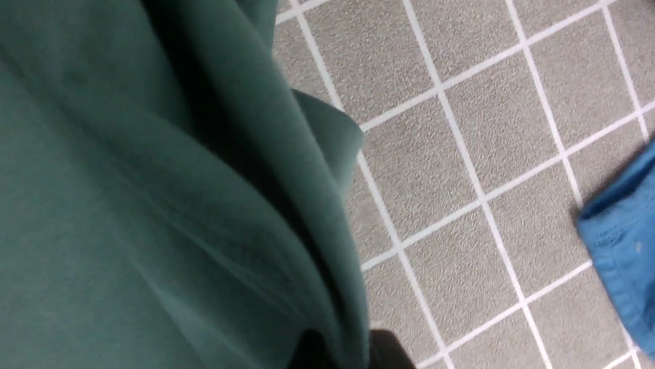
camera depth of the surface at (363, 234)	0.249 metres
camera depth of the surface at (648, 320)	0.287 metres
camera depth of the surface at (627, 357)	0.292 metres
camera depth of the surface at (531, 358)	0.277 metres
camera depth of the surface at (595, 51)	0.273 metres
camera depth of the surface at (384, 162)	0.249 metres
